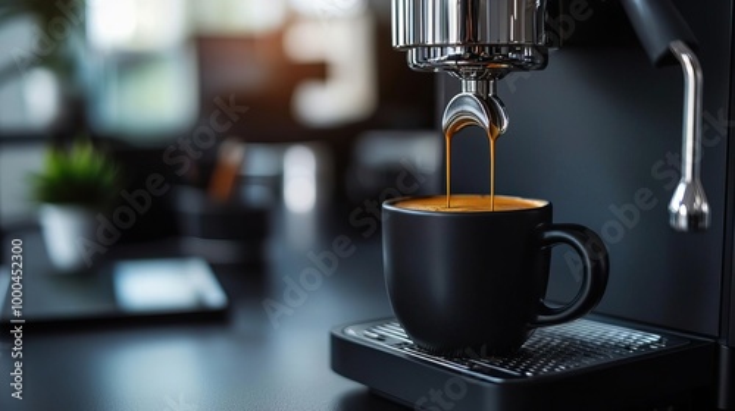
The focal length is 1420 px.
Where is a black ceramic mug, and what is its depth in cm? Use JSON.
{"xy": [479, 269], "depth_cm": 63.1}
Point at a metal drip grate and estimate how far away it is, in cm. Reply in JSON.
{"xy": [537, 348], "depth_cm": 66.7}
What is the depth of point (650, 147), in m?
0.696
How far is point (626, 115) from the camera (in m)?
0.706
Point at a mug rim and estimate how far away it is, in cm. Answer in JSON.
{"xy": [463, 213], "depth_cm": 62.7}
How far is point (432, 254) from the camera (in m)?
0.636
